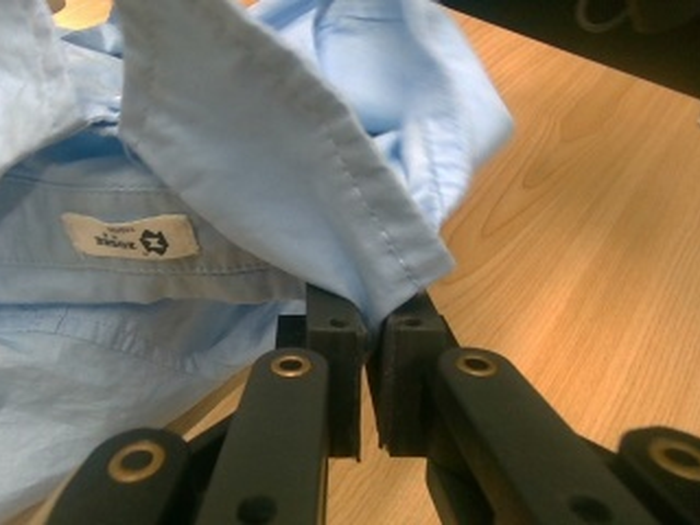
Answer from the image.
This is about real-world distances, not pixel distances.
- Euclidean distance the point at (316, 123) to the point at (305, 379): 4.4 centimetres.
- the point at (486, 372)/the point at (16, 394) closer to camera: The point at (486, 372).
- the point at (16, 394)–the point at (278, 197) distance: 11.9 centimetres.
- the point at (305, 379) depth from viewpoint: 6.8 centimetres.
